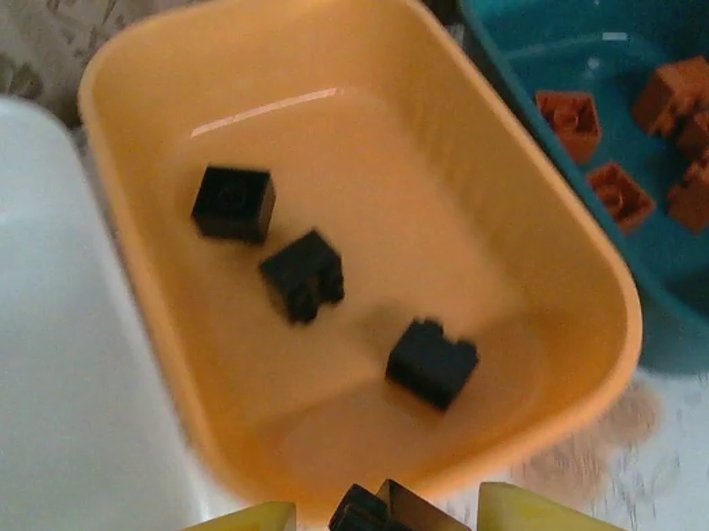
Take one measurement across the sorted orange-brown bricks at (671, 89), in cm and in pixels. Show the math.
Real size: about 3.3 cm
Edges: (657, 70), (691, 117)
Size in pixels = sqrt((691 - 657)^2 + (117 - 70)^2) = 58 px
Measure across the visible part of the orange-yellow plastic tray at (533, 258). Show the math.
Real size: about 16.4 cm
Edges: (144, 314), (549, 163)
Size in pixels = sqrt((549 - 144)^2 + (314 - 163)^2) = 432 px
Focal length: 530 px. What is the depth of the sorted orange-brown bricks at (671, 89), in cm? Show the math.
Distance = focal length * real size / size in pixels = 530 * 3.3 / 58 = 30.2 cm
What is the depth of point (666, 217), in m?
0.282
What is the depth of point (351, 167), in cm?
28.7
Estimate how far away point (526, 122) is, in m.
0.227
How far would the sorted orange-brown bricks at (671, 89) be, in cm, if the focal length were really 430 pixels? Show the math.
Distance = focal length * real size / size in pixels = 430 * 3.3 / 58 = 24.5 cm
